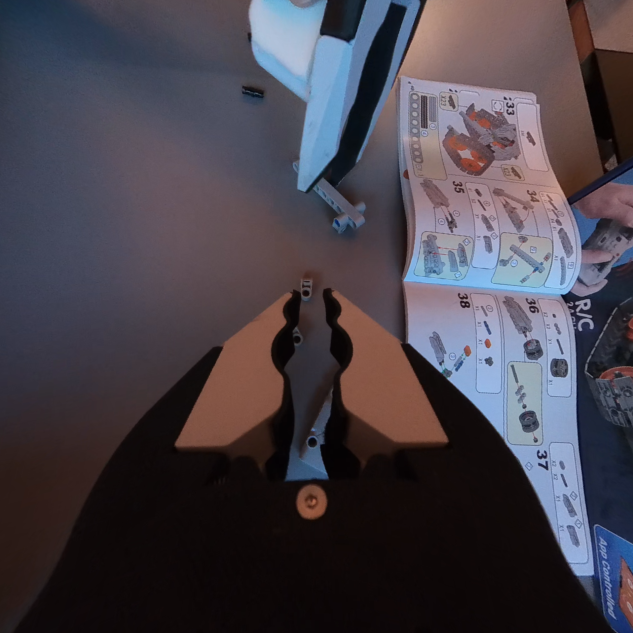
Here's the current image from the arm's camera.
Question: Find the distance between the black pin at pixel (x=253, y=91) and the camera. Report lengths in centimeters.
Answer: 21 cm

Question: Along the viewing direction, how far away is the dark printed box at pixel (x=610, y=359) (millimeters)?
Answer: 166 mm

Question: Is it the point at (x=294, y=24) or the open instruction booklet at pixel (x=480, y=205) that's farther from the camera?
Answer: The open instruction booklet at pixel (x=480, y=205)

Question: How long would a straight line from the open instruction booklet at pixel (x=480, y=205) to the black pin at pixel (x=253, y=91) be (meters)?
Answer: 0.19 m

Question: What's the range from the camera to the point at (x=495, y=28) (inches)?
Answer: 10 in

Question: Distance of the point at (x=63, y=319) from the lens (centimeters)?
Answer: 17 cm

